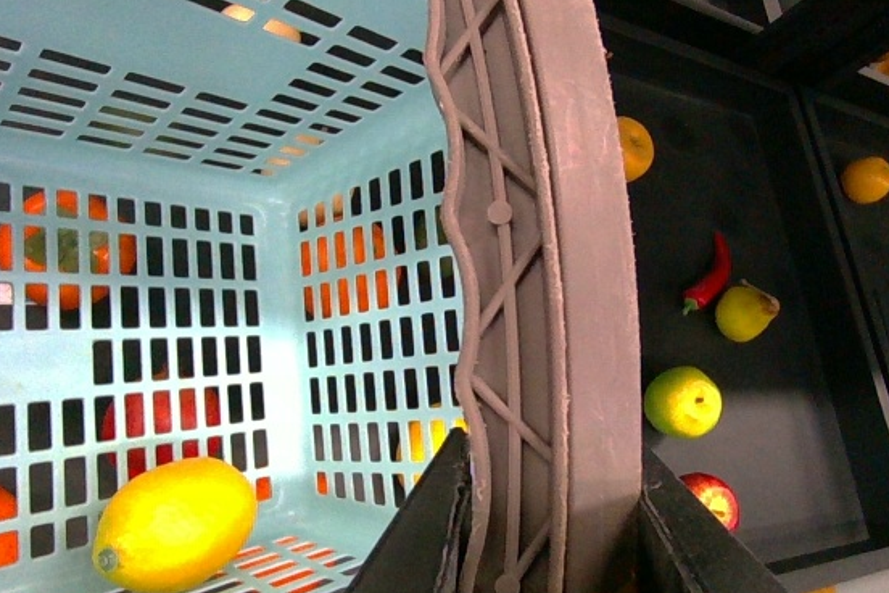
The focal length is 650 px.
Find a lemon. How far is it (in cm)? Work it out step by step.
Pixel: (179, 521)
Edges: (130, 482), (218, 570)
Span in the image = √((218 - 130)² + (570 - 482)²) = 124 px
Actual span ≈ 5.5 cm
Distance from the camera = focal length × actual span / span in the image = 650 × 5.5 / 124 = 28.8 cm
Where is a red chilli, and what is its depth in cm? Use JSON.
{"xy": [712, 284], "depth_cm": 84.1}
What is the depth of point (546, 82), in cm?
8.1
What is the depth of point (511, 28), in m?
0.083
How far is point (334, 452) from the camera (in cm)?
36.7
